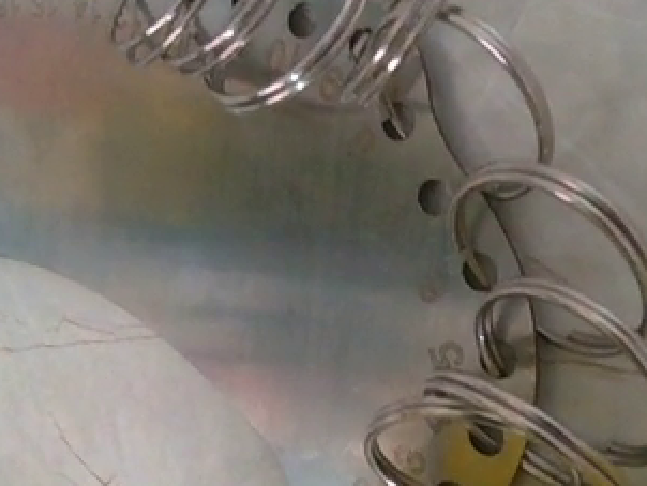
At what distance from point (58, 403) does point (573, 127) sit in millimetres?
93

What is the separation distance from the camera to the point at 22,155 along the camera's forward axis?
0.136 m

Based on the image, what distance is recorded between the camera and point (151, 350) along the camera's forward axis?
0.124 metres

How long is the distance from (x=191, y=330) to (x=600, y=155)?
0.061 meters

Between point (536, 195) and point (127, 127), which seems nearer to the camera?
point (536, 195)

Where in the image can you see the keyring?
(97,208)

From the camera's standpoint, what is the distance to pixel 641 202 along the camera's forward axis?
8.3 cm

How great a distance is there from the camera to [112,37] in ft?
0.398

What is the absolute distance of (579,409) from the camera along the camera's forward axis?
0.286ft

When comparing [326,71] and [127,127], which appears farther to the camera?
[127,127]

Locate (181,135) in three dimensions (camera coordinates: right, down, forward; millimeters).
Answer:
(-19, -14, 116)

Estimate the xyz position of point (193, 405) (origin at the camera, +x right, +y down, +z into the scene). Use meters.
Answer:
(-0.018, 0.023, 0.119)

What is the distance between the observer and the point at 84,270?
13.1cm

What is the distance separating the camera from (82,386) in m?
0.133

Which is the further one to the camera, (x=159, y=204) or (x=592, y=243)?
(x=159, y=204)

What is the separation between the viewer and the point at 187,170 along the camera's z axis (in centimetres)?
11.6

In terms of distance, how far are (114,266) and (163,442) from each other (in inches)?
1.07
